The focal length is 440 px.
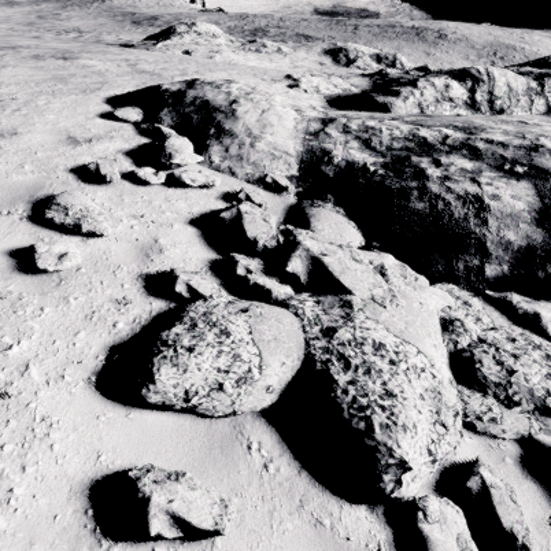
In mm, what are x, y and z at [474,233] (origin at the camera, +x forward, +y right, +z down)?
(7011, 3158, -693)

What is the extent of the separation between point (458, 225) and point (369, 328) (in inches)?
134

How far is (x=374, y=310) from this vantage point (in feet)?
16.7

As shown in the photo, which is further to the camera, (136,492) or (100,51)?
(100,51)

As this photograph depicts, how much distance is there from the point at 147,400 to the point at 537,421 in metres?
3.94

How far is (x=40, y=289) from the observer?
14.6ft

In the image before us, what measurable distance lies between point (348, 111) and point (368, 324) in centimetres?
1436

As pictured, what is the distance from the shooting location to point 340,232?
6962 mm

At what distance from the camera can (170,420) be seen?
12.0 ft

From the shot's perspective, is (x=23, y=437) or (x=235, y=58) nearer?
(x=23, y=437)

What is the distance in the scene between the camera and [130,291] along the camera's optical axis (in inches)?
188

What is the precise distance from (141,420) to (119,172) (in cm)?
484

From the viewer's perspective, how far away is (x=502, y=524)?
361 centimetres

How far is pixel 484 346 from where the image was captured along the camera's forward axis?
5.23 meters

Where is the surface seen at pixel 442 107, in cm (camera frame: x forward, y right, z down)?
(1790, 692, -705)

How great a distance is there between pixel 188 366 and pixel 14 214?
10.8 ft

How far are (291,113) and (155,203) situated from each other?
478 cm

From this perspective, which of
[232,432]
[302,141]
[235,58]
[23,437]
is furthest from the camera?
[235,58]

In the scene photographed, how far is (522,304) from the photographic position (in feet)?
20.7

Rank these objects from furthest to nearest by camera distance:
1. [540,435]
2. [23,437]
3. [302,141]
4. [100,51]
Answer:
[100,51] → [302,141] → [540,435] → [23,437]

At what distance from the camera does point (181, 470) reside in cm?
313

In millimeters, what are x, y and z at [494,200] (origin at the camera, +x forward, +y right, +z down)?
(7372, 3661, -1282)

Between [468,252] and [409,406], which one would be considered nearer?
[409,406]
